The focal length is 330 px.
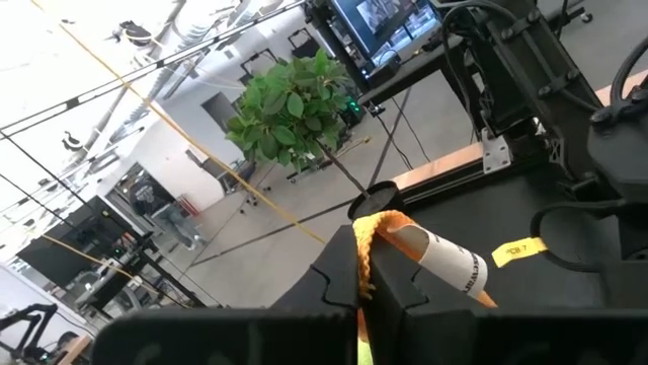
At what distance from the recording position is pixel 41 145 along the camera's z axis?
3.422 m

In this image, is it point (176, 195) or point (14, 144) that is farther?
point (176, 195)

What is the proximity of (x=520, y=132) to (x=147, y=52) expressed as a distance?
180.37 inches

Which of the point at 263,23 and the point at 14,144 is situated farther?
the point at 263,23

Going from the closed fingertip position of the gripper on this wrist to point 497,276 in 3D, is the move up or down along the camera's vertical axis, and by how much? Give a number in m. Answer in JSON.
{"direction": "down", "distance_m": 0.112}

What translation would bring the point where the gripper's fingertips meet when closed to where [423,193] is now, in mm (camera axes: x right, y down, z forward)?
(214, -2, 648)

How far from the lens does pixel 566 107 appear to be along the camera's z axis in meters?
0.295

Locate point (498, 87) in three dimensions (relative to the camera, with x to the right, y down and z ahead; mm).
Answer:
(266, -152, 502)

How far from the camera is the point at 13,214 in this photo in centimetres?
318.1

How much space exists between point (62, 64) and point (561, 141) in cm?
436.9

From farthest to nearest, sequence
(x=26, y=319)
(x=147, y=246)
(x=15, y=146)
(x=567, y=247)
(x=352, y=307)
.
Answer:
(x=15, y=146) > (x=147, y=246) > (x=26, y=319) > (x=567, y=247) > (x=352, y=307)

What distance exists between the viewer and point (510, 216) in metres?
0.545

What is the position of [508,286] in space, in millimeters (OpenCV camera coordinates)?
(250, 138, 446)

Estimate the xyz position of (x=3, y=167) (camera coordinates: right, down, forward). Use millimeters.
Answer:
(-3172, -178, 3186)

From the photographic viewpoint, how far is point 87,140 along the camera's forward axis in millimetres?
3899

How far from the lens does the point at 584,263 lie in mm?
404

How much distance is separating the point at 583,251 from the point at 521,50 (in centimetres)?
27.9

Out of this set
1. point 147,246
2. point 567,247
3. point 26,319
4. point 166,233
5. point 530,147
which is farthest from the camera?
point 166,233

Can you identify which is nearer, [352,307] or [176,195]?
[352,307]

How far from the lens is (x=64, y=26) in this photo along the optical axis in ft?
10.555

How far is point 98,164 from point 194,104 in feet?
4.761

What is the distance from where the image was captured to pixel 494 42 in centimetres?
33.1

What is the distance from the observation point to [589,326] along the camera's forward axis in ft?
0.117

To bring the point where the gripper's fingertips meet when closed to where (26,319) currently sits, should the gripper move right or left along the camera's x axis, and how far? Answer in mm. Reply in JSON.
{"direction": "left", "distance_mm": 1903}

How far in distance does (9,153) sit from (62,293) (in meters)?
1.878

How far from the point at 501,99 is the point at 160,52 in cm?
467.1

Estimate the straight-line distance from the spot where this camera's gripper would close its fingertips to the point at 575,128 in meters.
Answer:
0.290
